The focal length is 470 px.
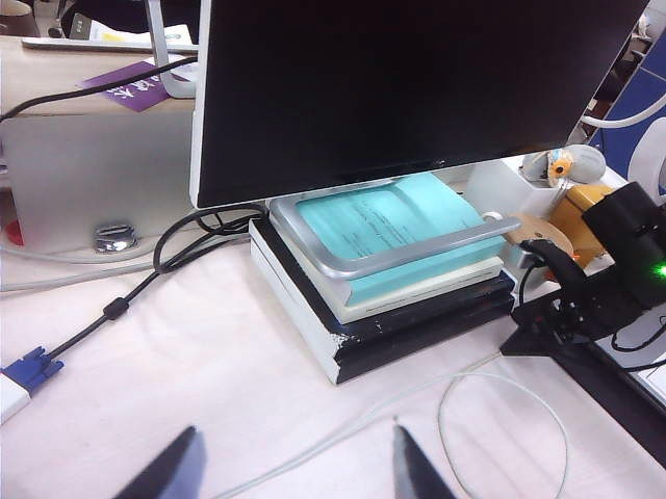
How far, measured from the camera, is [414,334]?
1.739 feet

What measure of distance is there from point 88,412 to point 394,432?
10.88 inches

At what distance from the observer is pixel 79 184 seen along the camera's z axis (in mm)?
486

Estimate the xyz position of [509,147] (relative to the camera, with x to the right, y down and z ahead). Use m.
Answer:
(0.200, -0.125, 0.567)

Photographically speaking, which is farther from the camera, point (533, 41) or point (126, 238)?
point (126, 238)

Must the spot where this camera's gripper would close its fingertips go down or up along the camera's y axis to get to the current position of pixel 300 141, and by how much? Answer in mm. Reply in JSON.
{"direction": "up", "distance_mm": 124}

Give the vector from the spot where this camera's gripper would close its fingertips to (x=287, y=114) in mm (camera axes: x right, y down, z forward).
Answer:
(-31, -139, 254)

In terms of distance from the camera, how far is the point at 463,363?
555mm

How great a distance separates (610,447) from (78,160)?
2.076 feet

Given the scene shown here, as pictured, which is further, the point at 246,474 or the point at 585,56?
the point at 585,56

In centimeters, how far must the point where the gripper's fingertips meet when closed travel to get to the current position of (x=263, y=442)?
35.9

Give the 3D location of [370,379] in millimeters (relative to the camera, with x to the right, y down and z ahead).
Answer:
(31, 138, 503)

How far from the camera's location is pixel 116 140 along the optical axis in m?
0.48

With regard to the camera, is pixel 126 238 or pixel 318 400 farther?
pixel 126 238

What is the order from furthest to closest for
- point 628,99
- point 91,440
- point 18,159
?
1. point 628,99
2. point 18,159
3. point 91,440

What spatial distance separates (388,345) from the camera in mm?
507

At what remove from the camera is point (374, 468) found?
0.43 meters

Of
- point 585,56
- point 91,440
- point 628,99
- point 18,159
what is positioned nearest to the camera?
point 91,440

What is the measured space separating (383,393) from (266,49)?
35.0cm

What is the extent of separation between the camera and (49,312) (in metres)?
0.46

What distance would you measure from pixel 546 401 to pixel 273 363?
0.32m

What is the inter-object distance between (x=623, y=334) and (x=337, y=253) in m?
0.42

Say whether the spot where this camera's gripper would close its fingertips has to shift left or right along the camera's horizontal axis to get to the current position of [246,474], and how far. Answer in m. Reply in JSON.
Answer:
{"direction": "left", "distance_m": 0.071}

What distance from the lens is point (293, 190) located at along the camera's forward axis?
0.41 m

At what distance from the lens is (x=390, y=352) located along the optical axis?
51.2 cm

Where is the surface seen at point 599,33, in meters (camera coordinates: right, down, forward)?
(0.280, -0.236, 0.514)

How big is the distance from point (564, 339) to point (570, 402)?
10.0cm
